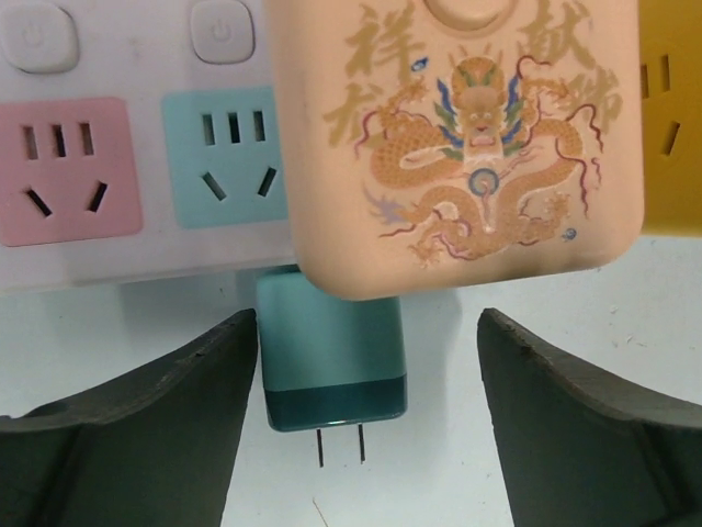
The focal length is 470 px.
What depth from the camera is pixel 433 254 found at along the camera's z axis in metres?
0.07

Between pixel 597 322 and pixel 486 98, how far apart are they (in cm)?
13.2

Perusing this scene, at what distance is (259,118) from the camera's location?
12.1cm

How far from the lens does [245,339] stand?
13.8 cm

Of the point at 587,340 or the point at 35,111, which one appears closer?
the point at 35,111

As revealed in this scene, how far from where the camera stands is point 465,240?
0.07 m

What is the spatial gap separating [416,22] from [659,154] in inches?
2.85

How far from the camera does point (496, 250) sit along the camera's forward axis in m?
0.07

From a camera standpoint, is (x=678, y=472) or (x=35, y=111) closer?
(x=678, y=472)

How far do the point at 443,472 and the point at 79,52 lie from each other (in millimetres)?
168

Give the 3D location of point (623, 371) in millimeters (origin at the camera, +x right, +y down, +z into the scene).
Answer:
(102, 40, 171)

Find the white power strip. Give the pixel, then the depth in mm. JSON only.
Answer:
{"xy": [133, 49], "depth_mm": 116}

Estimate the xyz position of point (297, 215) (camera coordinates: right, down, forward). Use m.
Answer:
(-0.008, -0.007, 0.069)

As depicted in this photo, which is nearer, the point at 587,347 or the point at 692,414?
the point at 692,414

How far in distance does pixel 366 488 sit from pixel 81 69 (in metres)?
0.15

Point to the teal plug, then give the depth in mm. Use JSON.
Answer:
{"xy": [331, 368], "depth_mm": 133}

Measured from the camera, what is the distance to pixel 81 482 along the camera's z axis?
6.2 cm

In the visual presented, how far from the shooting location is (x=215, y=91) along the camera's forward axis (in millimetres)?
119

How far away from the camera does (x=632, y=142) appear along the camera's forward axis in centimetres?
7.1
